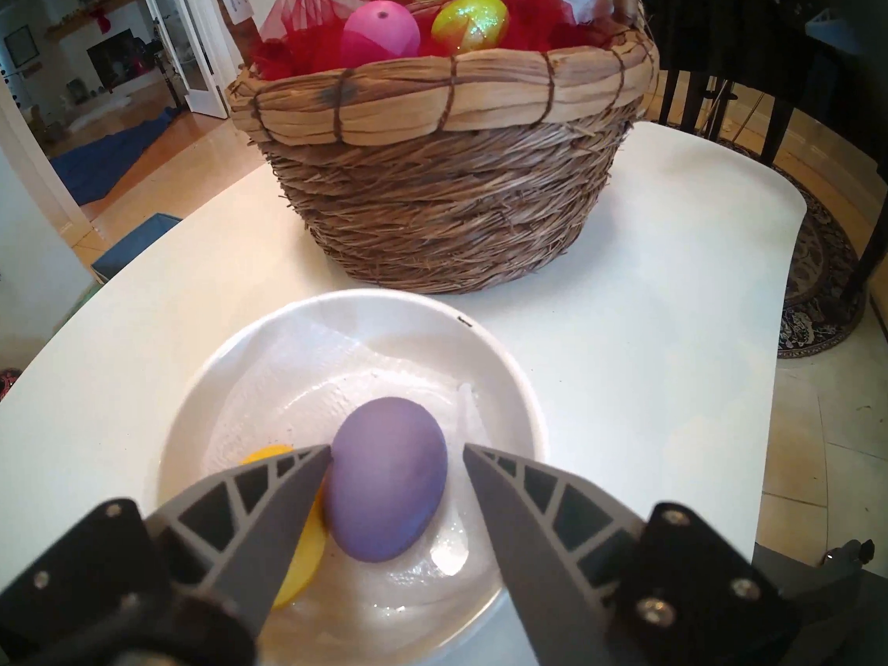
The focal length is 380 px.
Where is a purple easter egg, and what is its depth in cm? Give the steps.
Pixel: (388, 489)
Endpoints: (373, 562), (399, 397)
Apparent size = √((399 - 373)² + (562 - 397)²) = 167 px
Actual size ≈ 5.2 cm
Distance = focal length · actual size / apparent size = 380 · 5.2 / 167 = 11.8 cm
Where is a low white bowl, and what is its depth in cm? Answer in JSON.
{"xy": [493, 370], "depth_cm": 14.2}
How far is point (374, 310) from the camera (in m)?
0.164
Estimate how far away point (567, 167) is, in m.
0.165
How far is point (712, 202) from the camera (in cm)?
25.6
